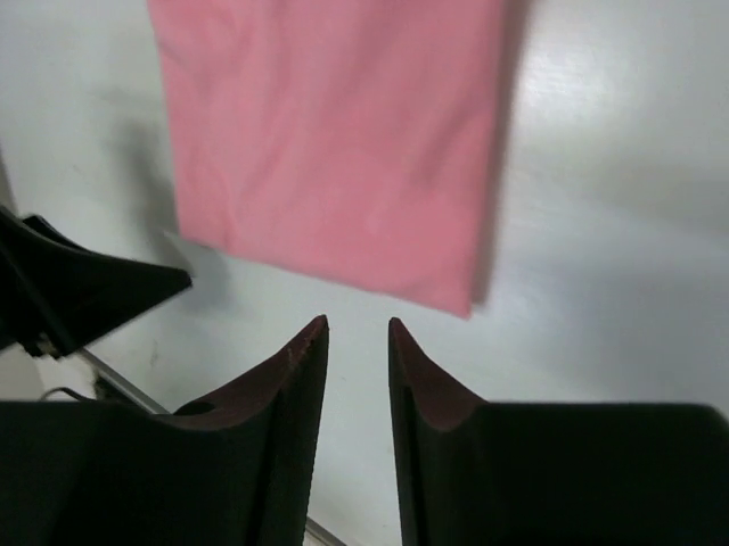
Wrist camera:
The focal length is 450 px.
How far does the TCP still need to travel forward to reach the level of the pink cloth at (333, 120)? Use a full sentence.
Depth-wise, along the approach, the pink cloth at (333, 120) lies in front of the fingers by 12.9 centimeters.
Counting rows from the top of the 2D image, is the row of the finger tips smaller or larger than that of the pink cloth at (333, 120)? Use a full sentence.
The row number is larger for the finger tips.
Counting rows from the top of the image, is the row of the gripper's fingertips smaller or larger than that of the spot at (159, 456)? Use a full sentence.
The row number is smaller for the gripper's fingertips.
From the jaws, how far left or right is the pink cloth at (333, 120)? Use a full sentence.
In the left-right direction, the pink cloth at (333, 120) is displaced from the claw by 1.7 centimeters left.
